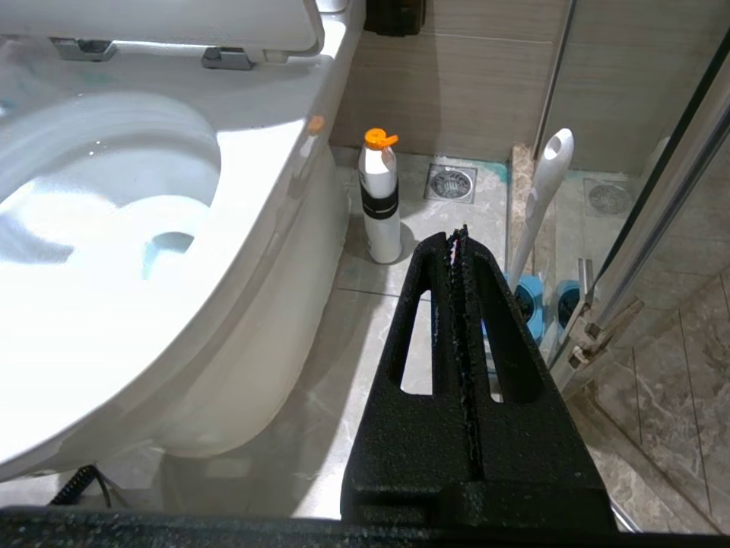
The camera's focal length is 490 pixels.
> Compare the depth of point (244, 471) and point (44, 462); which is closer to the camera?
point (44, 462)
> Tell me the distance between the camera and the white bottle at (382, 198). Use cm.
73.4
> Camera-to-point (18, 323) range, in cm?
52.5
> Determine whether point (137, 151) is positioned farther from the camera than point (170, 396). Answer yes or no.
yes
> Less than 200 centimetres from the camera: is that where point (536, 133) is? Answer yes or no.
yes
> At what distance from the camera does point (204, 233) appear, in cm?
42.9
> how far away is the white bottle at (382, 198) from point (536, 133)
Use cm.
37.3
